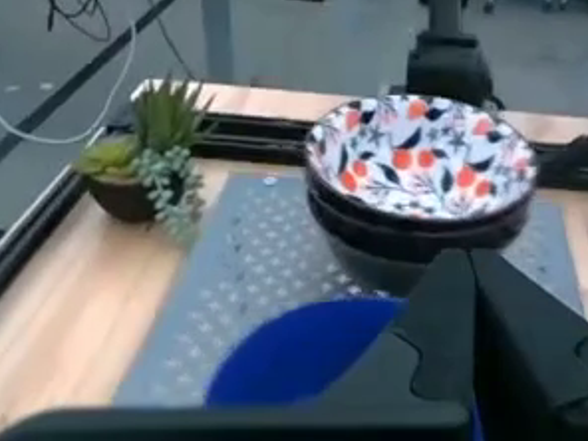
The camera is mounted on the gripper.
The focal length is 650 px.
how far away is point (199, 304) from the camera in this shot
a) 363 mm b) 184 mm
a)
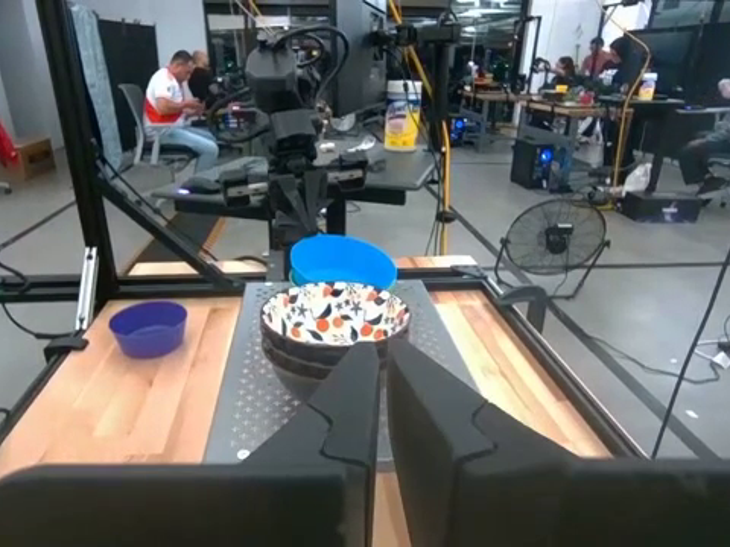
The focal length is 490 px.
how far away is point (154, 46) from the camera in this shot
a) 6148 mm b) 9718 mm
a)
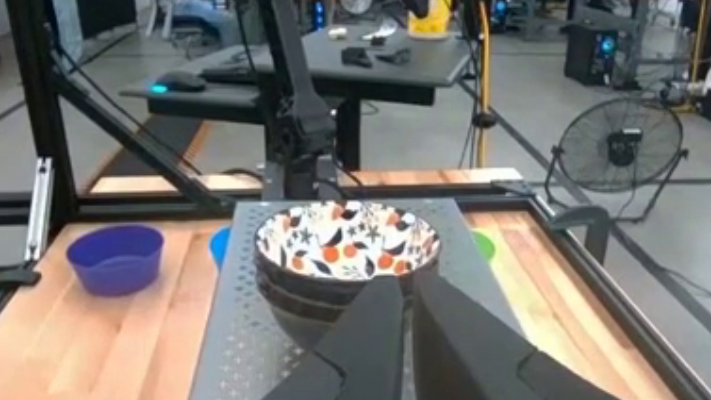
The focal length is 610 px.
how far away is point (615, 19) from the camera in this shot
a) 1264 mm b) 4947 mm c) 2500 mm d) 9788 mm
b)
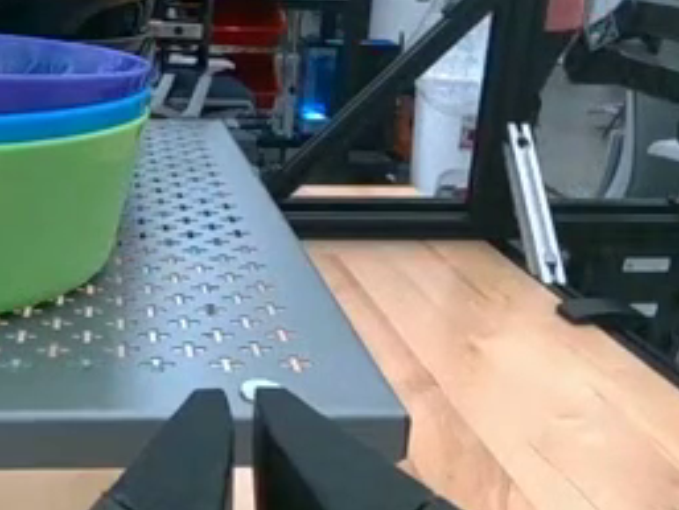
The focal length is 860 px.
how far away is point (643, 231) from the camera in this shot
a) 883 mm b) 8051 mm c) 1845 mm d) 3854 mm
a)
